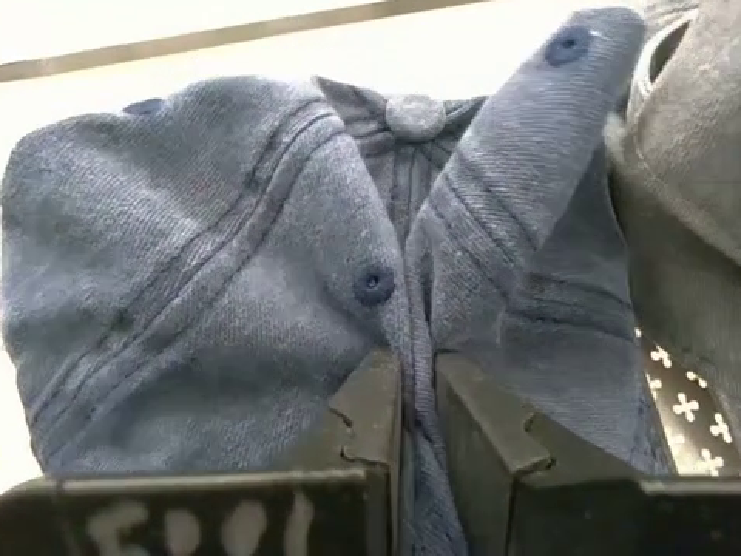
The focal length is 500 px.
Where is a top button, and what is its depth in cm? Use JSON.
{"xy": [414, 113], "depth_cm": 12.8}
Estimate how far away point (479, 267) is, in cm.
10.3
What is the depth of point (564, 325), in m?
0.117
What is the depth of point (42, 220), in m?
0.109
